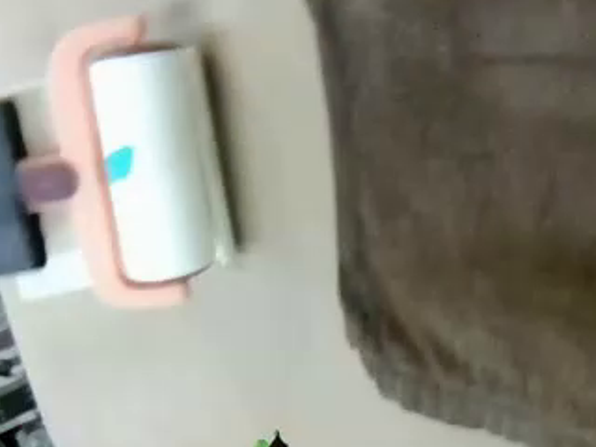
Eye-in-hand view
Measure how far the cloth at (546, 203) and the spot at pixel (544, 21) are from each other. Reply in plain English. Best guess: 5.6 cm.
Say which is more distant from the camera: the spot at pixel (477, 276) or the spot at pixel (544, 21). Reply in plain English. The spot at pixel (477, 276) is farther.
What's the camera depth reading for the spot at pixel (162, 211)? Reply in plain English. I'd estimate 29.2 cm.
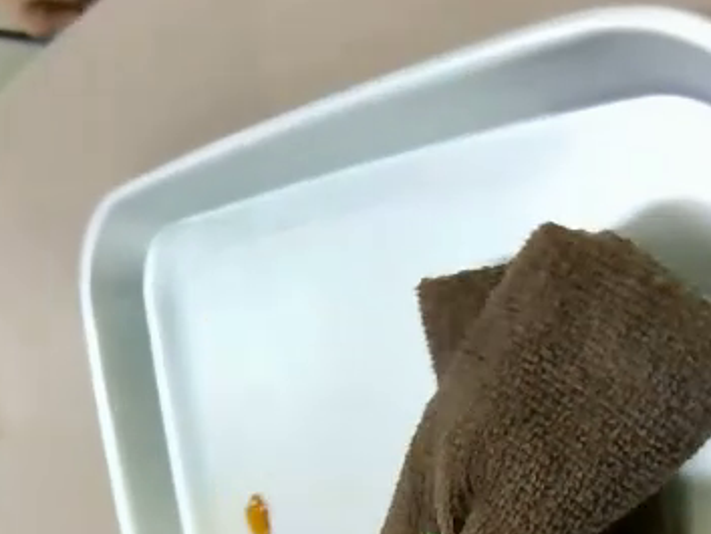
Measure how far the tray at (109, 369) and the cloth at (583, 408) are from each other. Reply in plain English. Best guess: 24.9 cm.
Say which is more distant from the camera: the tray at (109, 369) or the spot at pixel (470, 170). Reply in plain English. The tray at (109, 369) is farther.
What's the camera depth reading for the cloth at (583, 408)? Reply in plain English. I'd estimate 11.4 cm.
